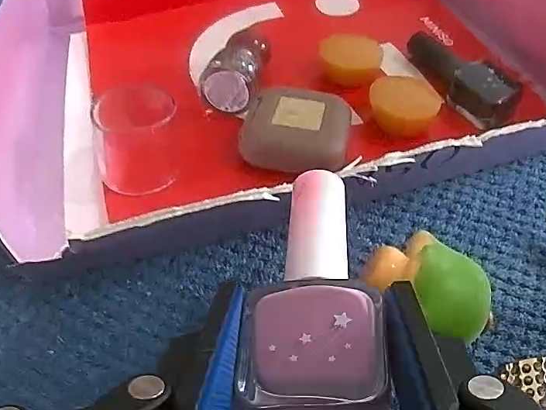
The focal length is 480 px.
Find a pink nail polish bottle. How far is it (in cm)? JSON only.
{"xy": [310, 373], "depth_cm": 10.1}
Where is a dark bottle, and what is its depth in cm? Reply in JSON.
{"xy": [478, 90], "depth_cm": 24.6}
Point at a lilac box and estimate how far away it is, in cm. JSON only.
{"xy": [22, 160], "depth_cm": 19.3}
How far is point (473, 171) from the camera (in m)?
0.23
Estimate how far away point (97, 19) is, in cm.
29.9
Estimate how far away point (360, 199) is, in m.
0.20
